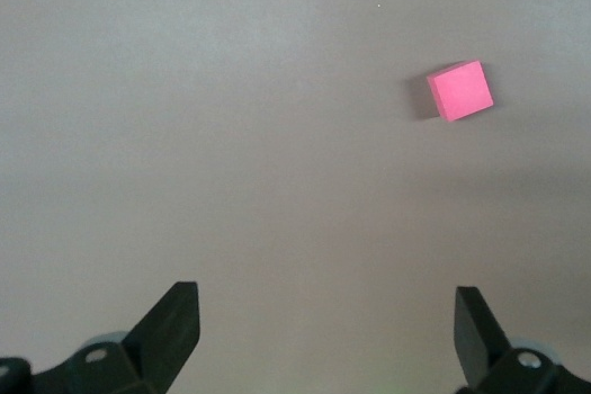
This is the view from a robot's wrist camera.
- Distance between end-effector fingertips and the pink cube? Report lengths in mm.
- The gap is 420mm.
